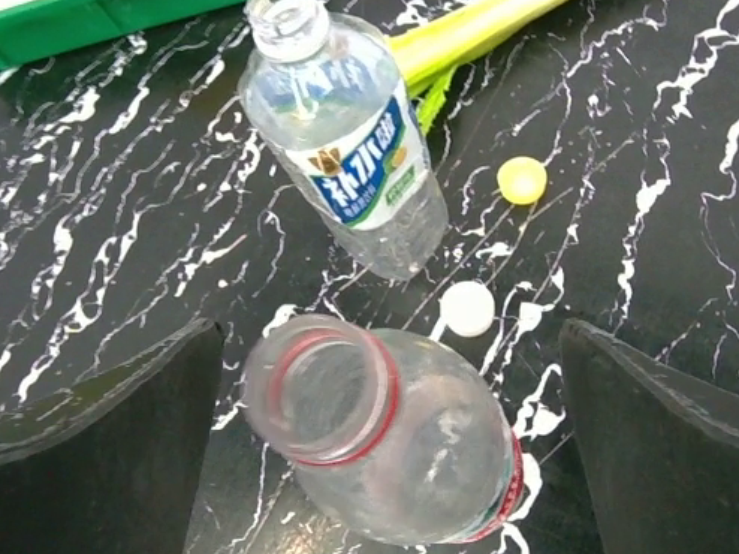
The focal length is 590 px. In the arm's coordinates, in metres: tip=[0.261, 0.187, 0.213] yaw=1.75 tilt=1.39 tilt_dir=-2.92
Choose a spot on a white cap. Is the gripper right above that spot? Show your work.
White cap: pixel (465, 304)
Spot straight below the gripper: (487, 474)
Gap right in the picture: about -0.003 m
Gap up in the picture: about 0.094 m
Picture right, in the arm's axes = (cos(yaw), sin(yaw)) = (cos(1.75), sin(1.75)) = (-0.178, 0.984)
Picture up, in the arm's axes = (-sin(yaw), cos(yaw)) = (-0.984, -0.178)
Move = gap right * picture right + gap up * picture up = -0.003 * (-0.178, 0.984) + 0.094 * (-0.984, -0.178) = (-0.092, -0.020) m
New position = tip + move = (0.261, 0.187) + (-0.092, -0.020) = (0.169, 0.167) m
Distance to move = sqrt((-0.092)^2 + (-0.020)^2) = 0.094 m
Lined up (within 0.02 m)? 0.094 >= 0.02, so no
